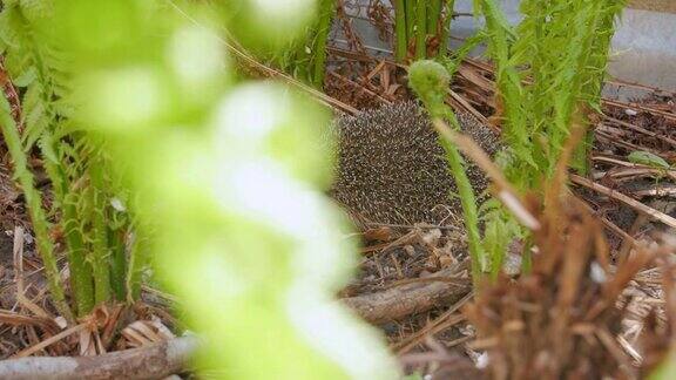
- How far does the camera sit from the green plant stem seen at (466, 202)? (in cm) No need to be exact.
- 159 cm
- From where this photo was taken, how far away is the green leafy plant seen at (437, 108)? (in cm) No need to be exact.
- 153 cm
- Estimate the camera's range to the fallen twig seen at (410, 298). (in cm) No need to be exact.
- 176 cm
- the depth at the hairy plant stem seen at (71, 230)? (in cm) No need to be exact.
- 161 cm
